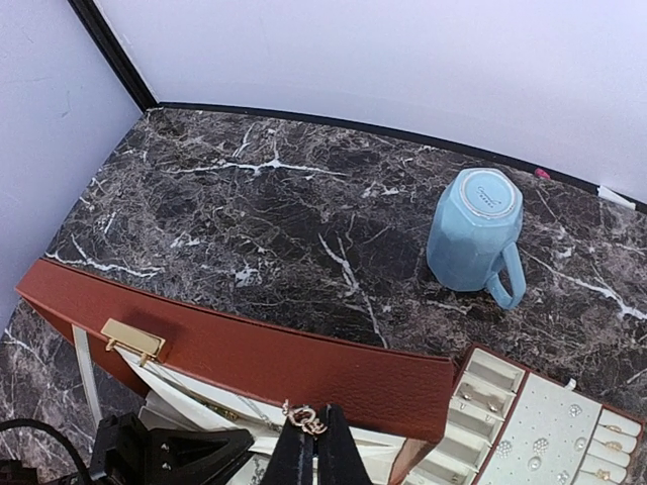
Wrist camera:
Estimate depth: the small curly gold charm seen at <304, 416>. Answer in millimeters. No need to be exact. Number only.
83
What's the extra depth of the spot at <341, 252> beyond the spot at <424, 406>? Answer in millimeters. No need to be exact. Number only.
279
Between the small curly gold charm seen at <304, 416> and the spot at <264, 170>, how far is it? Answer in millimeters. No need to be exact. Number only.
402
